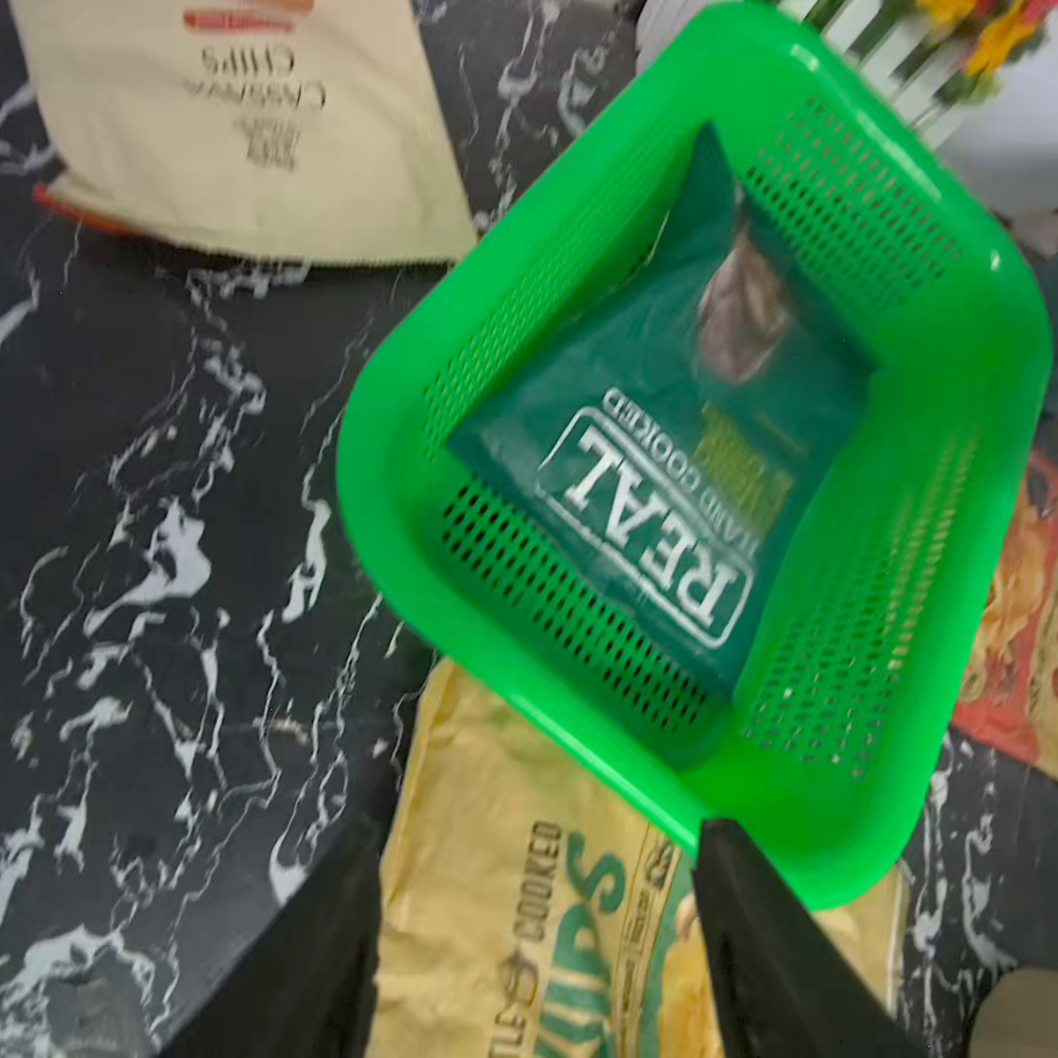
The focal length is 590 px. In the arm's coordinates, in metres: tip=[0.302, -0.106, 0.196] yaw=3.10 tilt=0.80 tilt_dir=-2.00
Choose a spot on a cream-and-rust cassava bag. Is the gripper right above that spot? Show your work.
Cream-and-rust cassava bag: at (246, 126)
Going straight down, the gripper lands at: (397, 745)
Error right in the picture ~ -0.091 m
Error up in the picture ~ 0.275 m
Picture right, in the arm's axes = (cos(yaw), sin(yaw)) = (cos(3.10), sin(3.10)) = (-0.999, 0.042)
Picture up, in the arm's axes = (-sin(yaw), cos(yaw)) = (-0.042, -0.999)
Move = error right * picture right + error up * picture up = -0.091 * (-0.999, 0.042) + 0.275 * (-0.042, -0.999) = (0.079, -0.279) m
Goal = tip + move = (0.302, -0.106) + (0.079, -0.279) = (0.381, -0.385) m
Distance to move = sqrt(0.079**2 + (-0.279)**2) = 0.290 m
Lined up (within 0.02 m)? 0.290 >= 0.02, so no
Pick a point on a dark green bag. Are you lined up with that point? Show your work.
Dark green bag: at (664, 435)
Going straight down, the gripper lands at: (397, 745)
Error right in the picture ~ 0.126 m
Error up in the picture ~ 0.144 m
Picture right, in the arm's axes = (cos(yaw), sin(yaw)) = (cos(3.10), sin(3.10)) = (-0.999, 0.042)
Picture up, in the arm's axes = (-sin(yaw), cos(yaw)) = (-0.042, -0.999)
Move = error right * picture right + error up * picture up = 0.126 * (-0.999, 0.042) + 0.144 * (-0.042, -0.999) = (-0.132, -0.139) m
Goal = tip + move = (0.302, -0.106) + (-0.132, -0.139) = (0.170, -0.245) m
Distance to move = sqrt((-0.132)**2 + (-0.139)**2) = 0.192 m
Lined up (within 0.02 m)? 0.192 >= 0.02, so no
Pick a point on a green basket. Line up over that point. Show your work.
Green basket: at (810, 758)
Going straight down, the gripper lands at: (397, 745)
Error right in the picture ~ 0.176 m
Error up in the picture ~ -0.007 m
Picture right, in the arm's axes = (cos(yaw), sin(yaw)) = (cos(3.10), sin(3.10)) = (-0.999, 0.042)
Picture up, in the arm's axes = (-sin(yaw), cos(yaw)) = (-0.042, -0.999)
Move = error right * picture right + error up * picture up = 0.176 * (-0.999, 0.042) + (-0.007) * (-0.042, -0.999) = (-0.176, 0.014) m
Goal = tip + move = (0.302, -0.106) + (-0.176, 0.014) = (0.126, -0.092) m
Distance to move = sqrt((-0.176)**2 + 0.014**2) = 0.177 m
Lined up already (within 0.02 m)? 0.177 >= 0.02, so no
